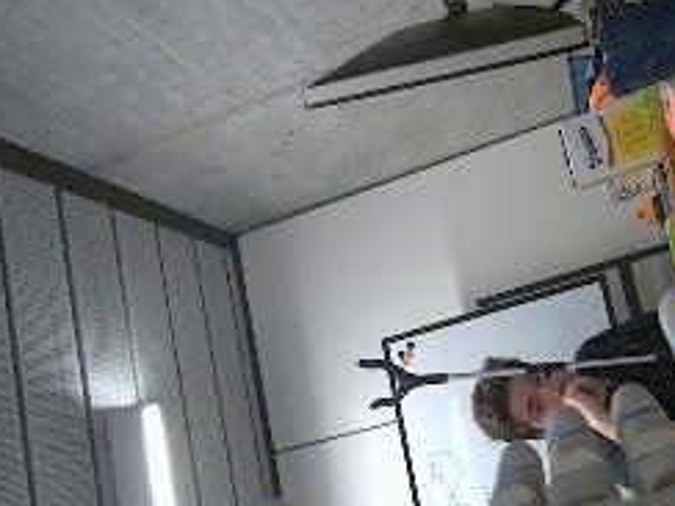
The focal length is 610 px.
Question: Please tell me whether the spot at pixel <322, 490> or the spot at pixel <112, 23> is farther from the camera.
Answer: The spot at pixel <322, 490>.

Question: Let me know whether the spot at pixel <250, 95> is farther from the camera than 1 m. Return a boolean.
Answer: True

Question: From where this photo was taken, how far away is the spot at pixel <280, 313>?
Answer: ~2.82 m.

Question: Distance between the spot at pixel <280, 313> and the spot at pixel <250, 95> please
Answer: ~1.09 m.

